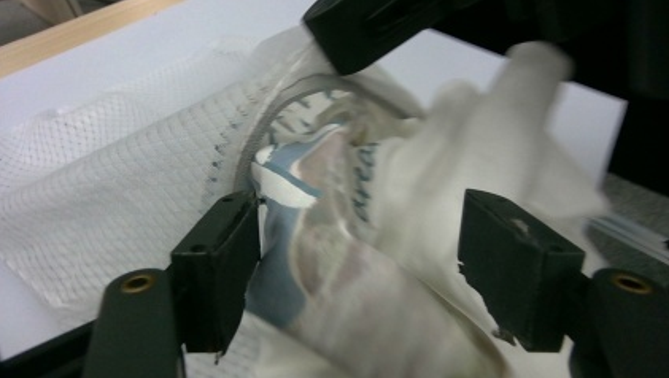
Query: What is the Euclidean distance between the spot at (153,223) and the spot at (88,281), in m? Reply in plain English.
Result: Approximately 0.05 metres.
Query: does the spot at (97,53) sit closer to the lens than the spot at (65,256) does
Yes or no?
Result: no
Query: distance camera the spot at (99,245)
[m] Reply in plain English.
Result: Looks like 0.23 metres.
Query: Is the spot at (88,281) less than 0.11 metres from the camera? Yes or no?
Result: no
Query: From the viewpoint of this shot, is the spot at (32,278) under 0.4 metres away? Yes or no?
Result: yes
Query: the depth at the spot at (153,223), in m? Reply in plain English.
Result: The spot at (153,223) sits about 0.24 metres away.
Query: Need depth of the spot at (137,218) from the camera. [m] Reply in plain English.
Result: Roughly 0.24 metres.
